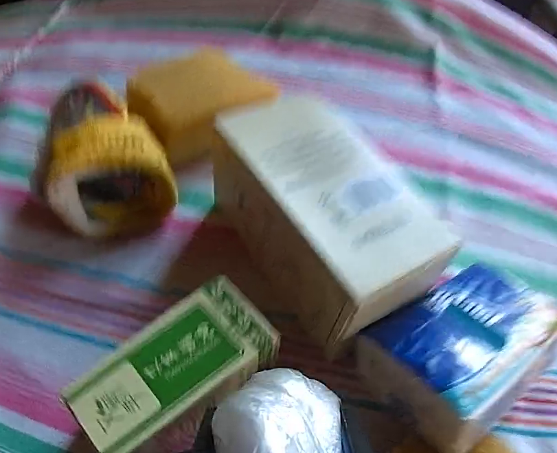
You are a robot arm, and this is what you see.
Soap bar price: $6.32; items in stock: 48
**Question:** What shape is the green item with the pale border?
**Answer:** It is a rectangular box.

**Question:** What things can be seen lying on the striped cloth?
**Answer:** Several boxes and packs, a yellow block, a yellow and dark roll

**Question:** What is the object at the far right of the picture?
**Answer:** A blue and white pack

**Question:** how far is the point at column 93, row 91 from the blue tissue pack located at column 461, row 352 in real life
In mm, please. Reply in plain English.
**Answer:** Around 189 millimetres.

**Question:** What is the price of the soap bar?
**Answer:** The soap bar costs $6.32.

